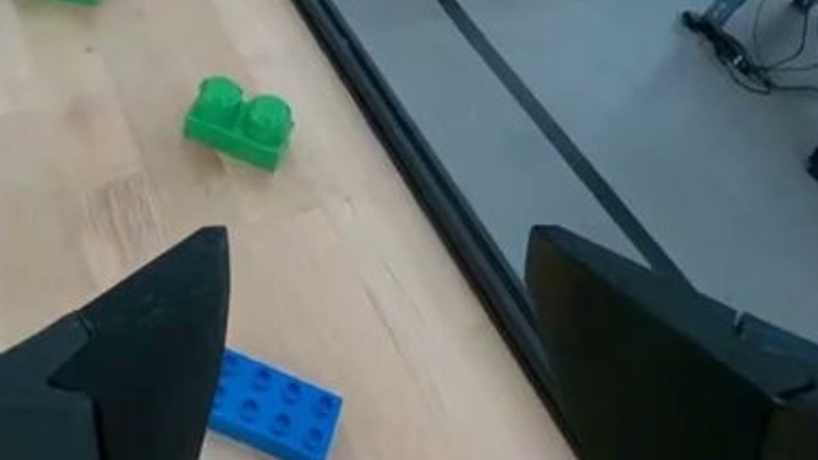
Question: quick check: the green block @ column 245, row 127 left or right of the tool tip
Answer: left

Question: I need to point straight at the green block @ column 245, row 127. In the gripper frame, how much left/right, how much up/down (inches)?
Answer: 2.0 left / 3.5 down

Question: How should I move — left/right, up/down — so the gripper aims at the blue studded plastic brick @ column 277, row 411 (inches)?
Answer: 1.0 left / 6.9 down

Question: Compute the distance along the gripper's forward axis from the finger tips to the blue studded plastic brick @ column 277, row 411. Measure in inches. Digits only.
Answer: 6.1

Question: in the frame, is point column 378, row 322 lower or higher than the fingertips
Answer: lower

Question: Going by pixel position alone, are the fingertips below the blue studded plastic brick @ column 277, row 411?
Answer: no

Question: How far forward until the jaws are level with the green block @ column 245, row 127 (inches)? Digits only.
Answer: 11.9

